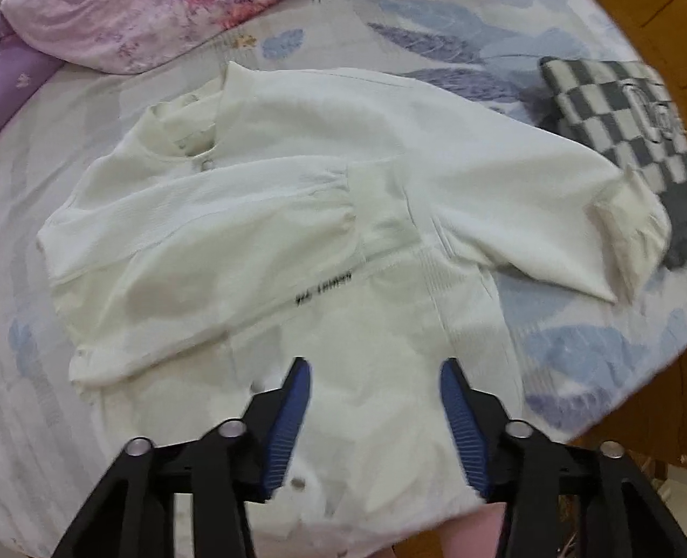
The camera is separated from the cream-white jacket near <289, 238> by 13 in.
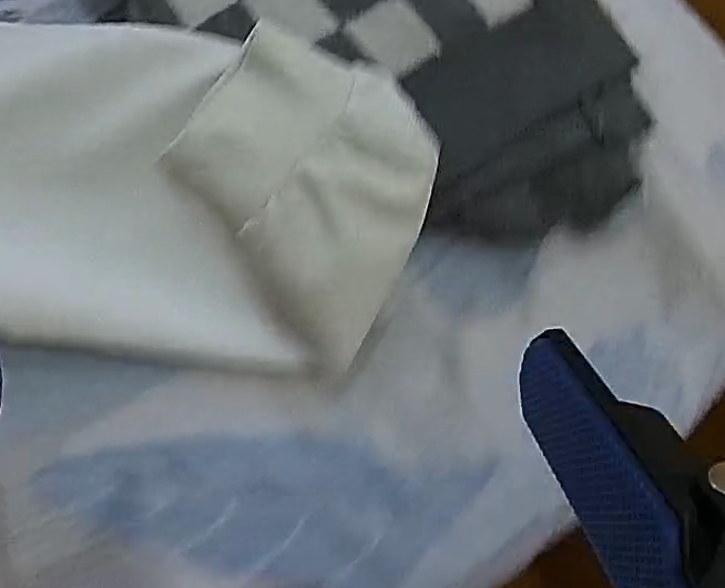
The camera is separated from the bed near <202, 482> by 14 in.
